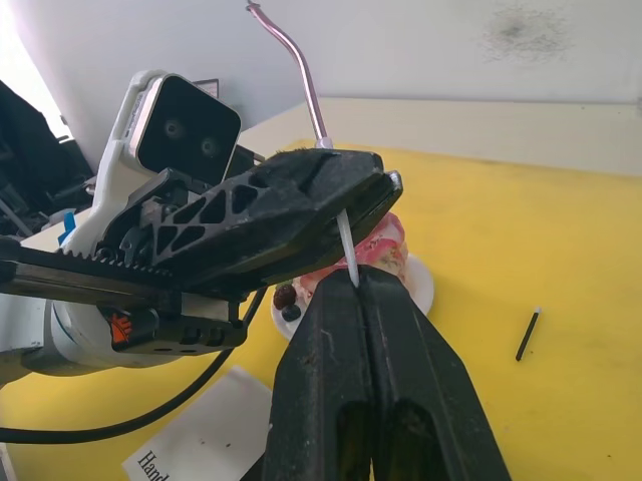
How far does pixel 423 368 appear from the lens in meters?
0.06

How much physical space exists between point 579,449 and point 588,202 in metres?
0.25

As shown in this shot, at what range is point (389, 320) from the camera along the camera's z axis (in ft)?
0.23

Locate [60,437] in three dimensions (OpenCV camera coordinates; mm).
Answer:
(-127, 98, 188)

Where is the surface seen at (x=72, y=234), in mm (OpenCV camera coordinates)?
(-94, -1, 146)

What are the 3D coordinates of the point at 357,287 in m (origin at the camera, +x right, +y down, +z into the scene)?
(0.008, 0.011, 0.087)

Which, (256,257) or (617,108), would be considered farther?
(617,108)

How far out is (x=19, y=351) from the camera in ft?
0.57

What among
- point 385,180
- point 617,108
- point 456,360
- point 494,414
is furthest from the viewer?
point 617,108

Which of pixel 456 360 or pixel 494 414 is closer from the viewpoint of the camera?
pixel 456 360

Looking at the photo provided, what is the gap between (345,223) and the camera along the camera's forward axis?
3.77 inches

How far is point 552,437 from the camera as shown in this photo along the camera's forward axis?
0.642 feet

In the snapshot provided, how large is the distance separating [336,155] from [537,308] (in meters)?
0.23

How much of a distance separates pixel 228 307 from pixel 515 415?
0.17 meters

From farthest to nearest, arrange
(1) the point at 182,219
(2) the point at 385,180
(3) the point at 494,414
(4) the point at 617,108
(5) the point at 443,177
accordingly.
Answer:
(4) the point at 617,108 > (5) the point at 443,177 > (3) the point at 494,414 > (1) the point at 182,219 > (2) the point at 385,180

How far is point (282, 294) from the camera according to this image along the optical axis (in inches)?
11.70

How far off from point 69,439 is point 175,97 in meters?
0.18

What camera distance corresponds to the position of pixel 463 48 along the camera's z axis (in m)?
0.69

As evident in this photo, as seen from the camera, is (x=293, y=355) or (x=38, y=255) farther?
(x=38, y=255)

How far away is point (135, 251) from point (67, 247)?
0.04 m

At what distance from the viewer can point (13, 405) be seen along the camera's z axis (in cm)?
29.0

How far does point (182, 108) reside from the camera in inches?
6.49

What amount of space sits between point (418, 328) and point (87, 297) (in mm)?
92
